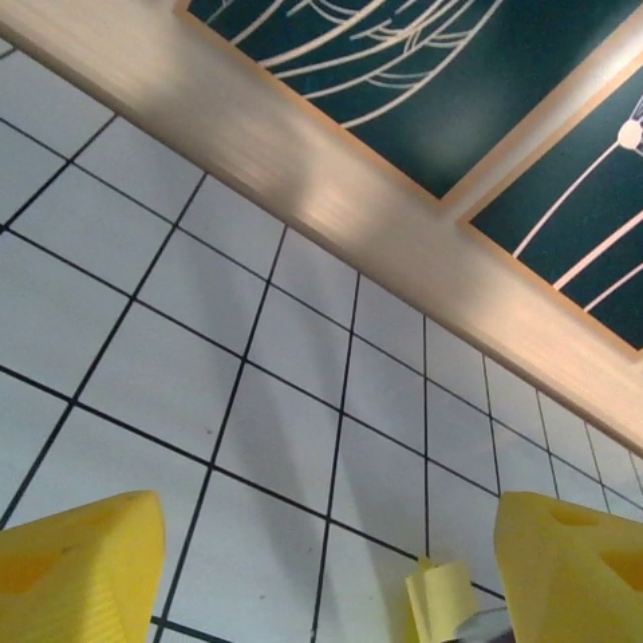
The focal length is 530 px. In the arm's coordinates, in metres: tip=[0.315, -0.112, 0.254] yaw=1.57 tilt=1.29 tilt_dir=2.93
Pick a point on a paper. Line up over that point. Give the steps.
Paper: pixel (437, 596)
Spot straight below the gripper: below the picture
Offset right in the picture ≈ 0.267 m
Offset up in the picture ≈ 0.084 m
Picture right, in the arm's axes = (cos(yaw), sin(yaw)) = (cos(1.57), sin(1.57)) = (0.001, 1.000)
Picture up, in the arm's axes = (-sin(yaw), cos(yaw)) = (-1.000, 0.001)
Move = offset right × picture right + offset up × picture up = 0.267 × (0.001, 1.000) + 0.084 × (-1.000, 0.001) = (-0.084, 0.267) m
New position = tip + move = (0.315, -0.112) + (-0.084, 0.267) = (0.231, 0.155) m
Length of the move = √((-0.084)² + 0.267²) = 0.280 m
Lined up to begin with (within 0.02 m)? 0.280 ≥ 0.02, so no
